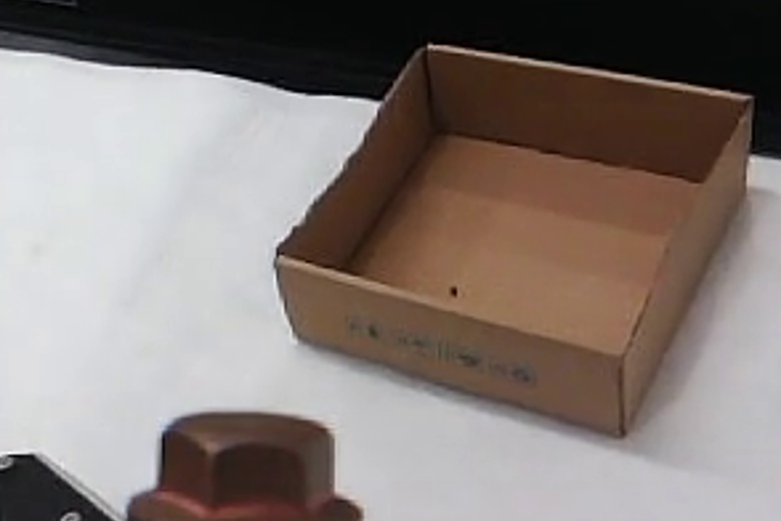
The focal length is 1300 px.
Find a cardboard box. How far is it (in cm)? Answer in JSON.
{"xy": [514, 243], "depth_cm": 57.7}
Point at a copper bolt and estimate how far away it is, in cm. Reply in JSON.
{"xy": [248, 501], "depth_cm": 10.5}
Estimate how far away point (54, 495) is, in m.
0.329
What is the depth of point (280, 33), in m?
0.747
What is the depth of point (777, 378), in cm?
50.6
